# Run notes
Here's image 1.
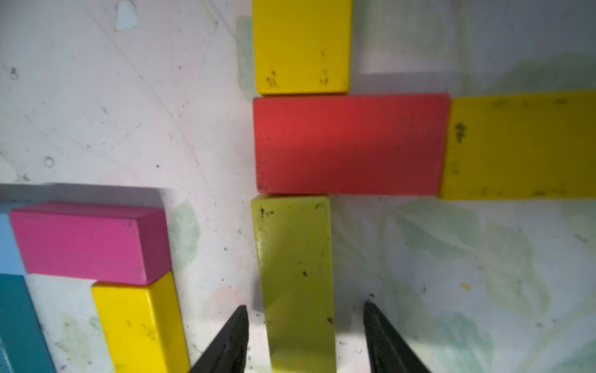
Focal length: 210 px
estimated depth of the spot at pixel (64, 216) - 87 millimetres.
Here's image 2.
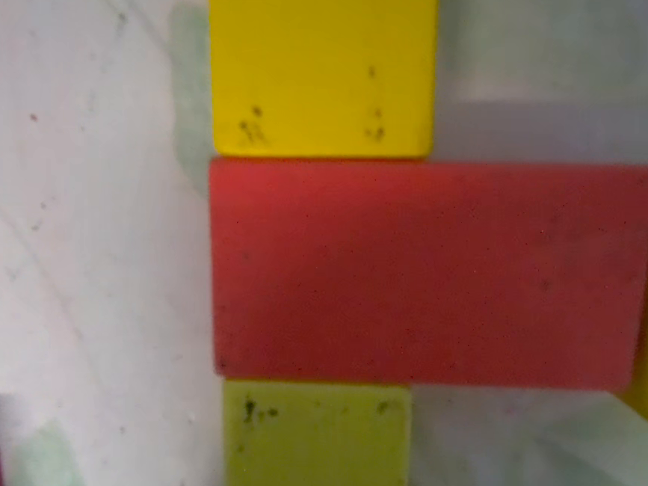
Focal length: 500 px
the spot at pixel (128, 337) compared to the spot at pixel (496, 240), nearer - The spot at pixel (496, 240).
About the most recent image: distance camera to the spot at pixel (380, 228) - 69 millimetres.
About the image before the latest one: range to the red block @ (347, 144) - 67 millimetres.
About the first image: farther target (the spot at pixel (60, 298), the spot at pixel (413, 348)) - The spot at pixel (60, 298).
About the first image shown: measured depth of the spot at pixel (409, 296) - 92 millimetres.
